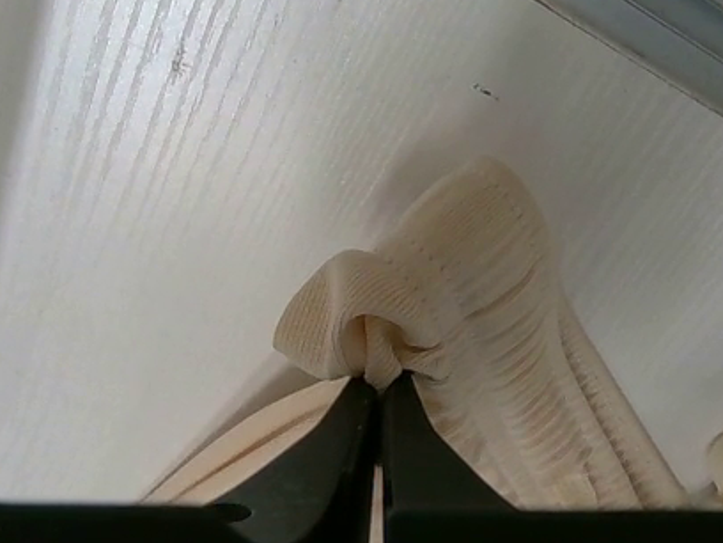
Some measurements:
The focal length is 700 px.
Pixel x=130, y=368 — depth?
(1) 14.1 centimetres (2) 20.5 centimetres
(2)
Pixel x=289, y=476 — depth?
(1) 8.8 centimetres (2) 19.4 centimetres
(1)
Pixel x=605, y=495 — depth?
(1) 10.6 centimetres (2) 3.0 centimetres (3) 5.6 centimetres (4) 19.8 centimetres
(4)
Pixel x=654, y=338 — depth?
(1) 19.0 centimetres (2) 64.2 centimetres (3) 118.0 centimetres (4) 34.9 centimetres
(1)
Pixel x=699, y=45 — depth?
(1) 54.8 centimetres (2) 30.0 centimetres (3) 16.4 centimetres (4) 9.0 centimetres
(3)
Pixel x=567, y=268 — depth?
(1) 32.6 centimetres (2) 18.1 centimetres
(2)
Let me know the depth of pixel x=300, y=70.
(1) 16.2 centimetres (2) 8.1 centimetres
(1)
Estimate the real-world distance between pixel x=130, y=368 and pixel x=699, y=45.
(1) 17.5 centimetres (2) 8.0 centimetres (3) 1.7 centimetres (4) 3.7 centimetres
(1)
